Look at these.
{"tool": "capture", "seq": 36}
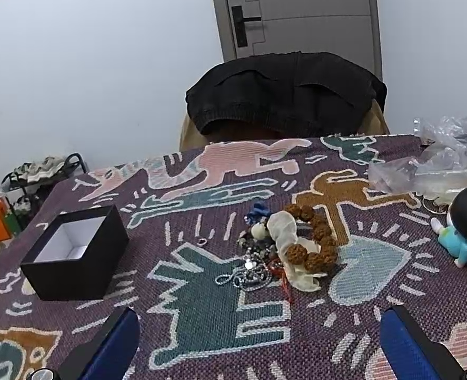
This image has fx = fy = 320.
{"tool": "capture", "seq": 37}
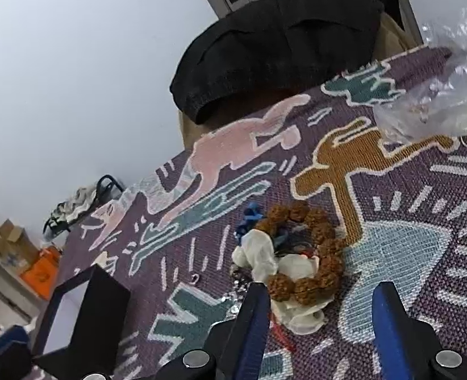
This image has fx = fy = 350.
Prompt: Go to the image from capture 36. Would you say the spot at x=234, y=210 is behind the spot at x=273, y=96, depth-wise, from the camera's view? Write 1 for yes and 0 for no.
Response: 0

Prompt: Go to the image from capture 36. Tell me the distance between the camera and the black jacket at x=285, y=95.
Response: 77.2 cm

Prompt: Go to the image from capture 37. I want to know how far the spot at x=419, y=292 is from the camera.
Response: 19.7 cm

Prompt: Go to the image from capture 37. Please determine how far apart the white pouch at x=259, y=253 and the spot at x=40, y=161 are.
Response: 221.0 cm

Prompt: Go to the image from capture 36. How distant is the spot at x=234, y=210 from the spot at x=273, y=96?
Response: 42.8 cm

